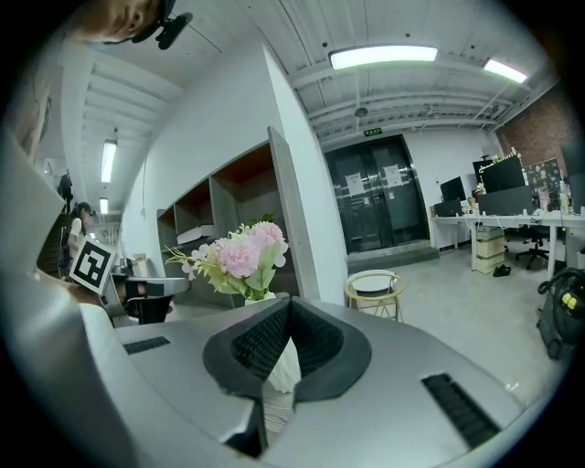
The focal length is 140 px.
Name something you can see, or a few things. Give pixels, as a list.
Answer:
- flowers [239, 256]
- vase [282, 366]

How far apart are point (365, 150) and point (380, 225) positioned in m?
1.70

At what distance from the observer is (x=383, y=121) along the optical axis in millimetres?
2111

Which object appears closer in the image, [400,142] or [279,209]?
[279,209]

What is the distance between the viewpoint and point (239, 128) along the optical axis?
52.4 centimetres

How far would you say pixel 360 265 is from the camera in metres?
2.67

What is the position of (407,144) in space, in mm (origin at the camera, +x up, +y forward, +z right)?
(1918, 2226, 2534)

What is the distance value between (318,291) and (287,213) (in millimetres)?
280

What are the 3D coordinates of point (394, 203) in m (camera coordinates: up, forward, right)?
(0.599, 2.508, 2.156)

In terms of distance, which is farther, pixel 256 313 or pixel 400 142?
pixel 400 142

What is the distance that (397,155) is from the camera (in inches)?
94.38

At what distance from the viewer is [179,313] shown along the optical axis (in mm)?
545

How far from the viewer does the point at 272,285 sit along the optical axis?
1.649 feet

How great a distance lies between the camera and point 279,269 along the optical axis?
490 mm

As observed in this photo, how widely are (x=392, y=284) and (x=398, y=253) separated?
238.8 cm

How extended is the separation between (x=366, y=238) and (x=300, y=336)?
3.09m

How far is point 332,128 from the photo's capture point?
2297 millimetres

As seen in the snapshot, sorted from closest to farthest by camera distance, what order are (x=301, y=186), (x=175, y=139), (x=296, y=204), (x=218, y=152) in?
(x=296, y=204) < (x=301, y=186) < (x=218, y=152) < (x=175, y=139)
